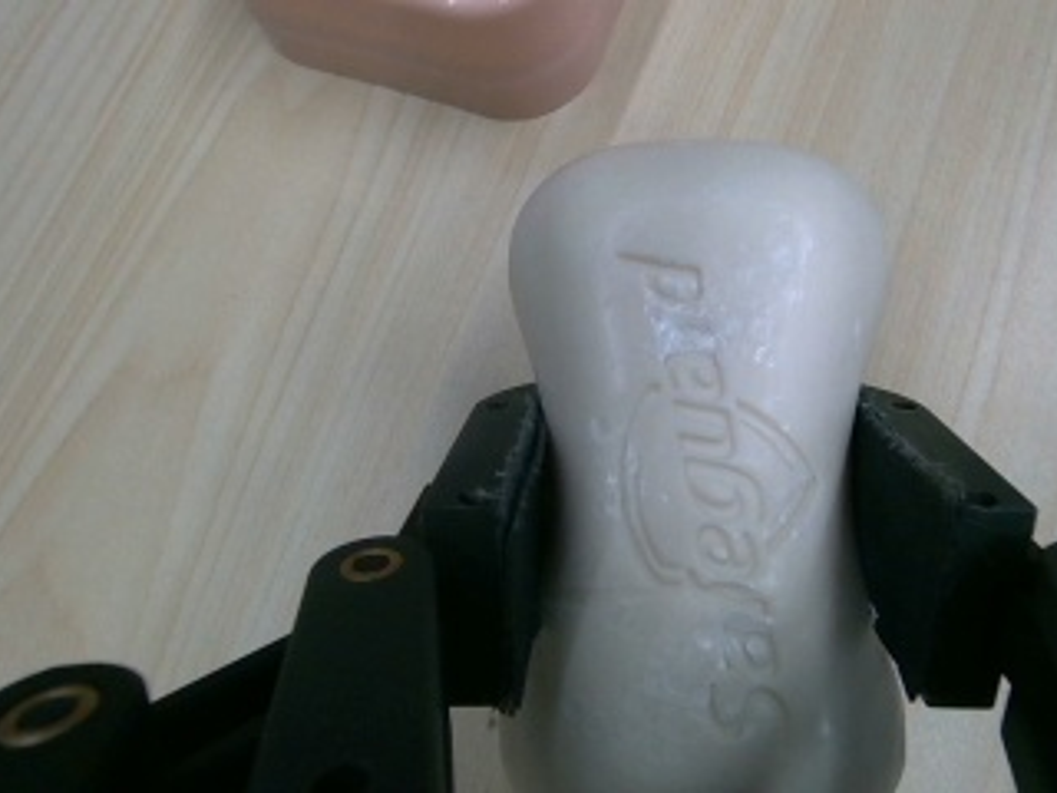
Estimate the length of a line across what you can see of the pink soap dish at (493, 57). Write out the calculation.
Real span ≈ 7.2 cm
Edge pixels: (295, 59), (599, 59)
Apparent span = 599 - 295 = 304 px
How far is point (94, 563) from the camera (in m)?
0.150
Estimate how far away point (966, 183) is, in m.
0.155
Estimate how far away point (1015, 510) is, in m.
0.066
